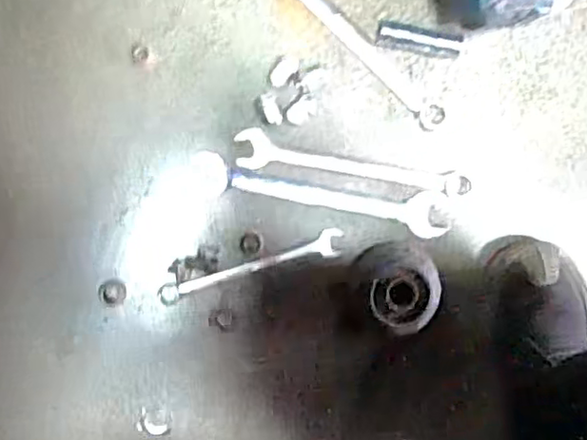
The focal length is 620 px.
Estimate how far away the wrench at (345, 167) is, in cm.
58.8
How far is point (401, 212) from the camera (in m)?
0.586
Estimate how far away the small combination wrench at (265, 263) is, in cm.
59.8
